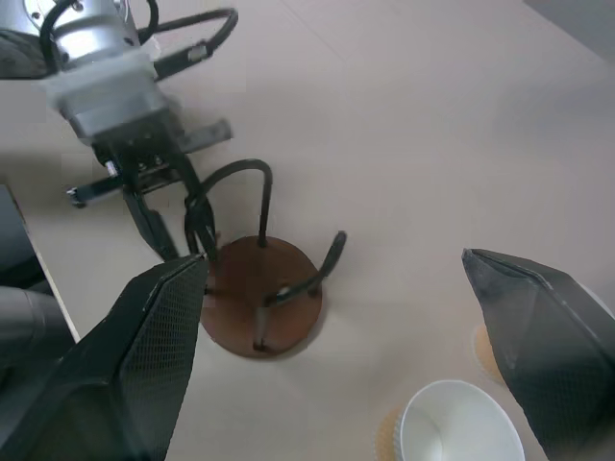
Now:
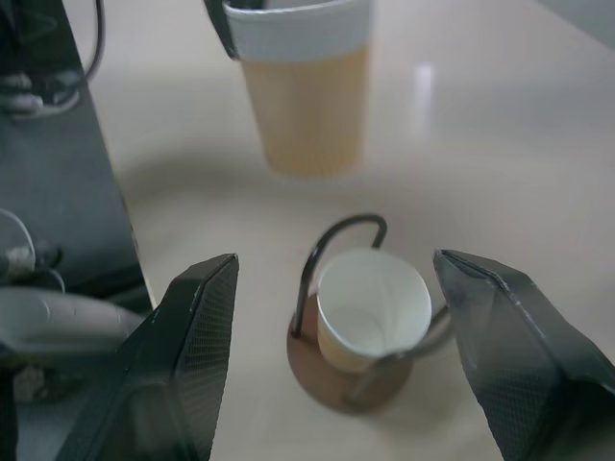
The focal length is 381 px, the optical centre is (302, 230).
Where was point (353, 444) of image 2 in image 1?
[267, 386]
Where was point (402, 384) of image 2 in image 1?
[311, 325]
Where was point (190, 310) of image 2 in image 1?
on the gripper
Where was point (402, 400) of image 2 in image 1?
[312, 340]
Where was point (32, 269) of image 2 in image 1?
out of view
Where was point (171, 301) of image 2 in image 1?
on the gripper
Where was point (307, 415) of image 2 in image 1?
[220, 366]
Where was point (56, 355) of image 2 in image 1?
out of view
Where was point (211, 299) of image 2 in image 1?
on the gripper
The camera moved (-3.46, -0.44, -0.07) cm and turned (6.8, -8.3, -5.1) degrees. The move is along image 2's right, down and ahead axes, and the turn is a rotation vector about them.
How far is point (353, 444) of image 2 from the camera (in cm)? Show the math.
In image 1: (267, 386)
Lens distortion: small
With the camera's turn undone = (267, 386) rotated by (-6.8, 8.3, 5.1) degrees = (305, 439)
Shift in x = 305 − 353 = -48 px
Pixels from centre = 305 − 302 = 3 px
Depth = (focal length × move right − pixels from centre × move ahead) ÷ shift = (381 × (-3.46) − 3 × (-0.07)) ÷ (-48) = (-1318.26 − (-0.21)) ÷ (-48) = -1318.05 ÷ (-48) = 27.5 cm
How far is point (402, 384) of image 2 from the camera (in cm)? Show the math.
In image 1: (311, 325)
Lens distortion: small
With the camera's turn undone = (311, 325) rotated by (-6.8, 8.3, 5.1) degrees = (357, 379)
Shift in x = 357 − 402 = -45 px
Pixels from centre = 357 − 302 = 55 px
Depth = (focal length × move right − pixels from centre × move ahead) ÷ shift = (381 × (-3.46) − 55 × (-0.07)) ÷ (-45) = (-1318.26 − (-3.85)) ÷ (-45) = -1314.41 ÷ (-45) = 29.2 cm
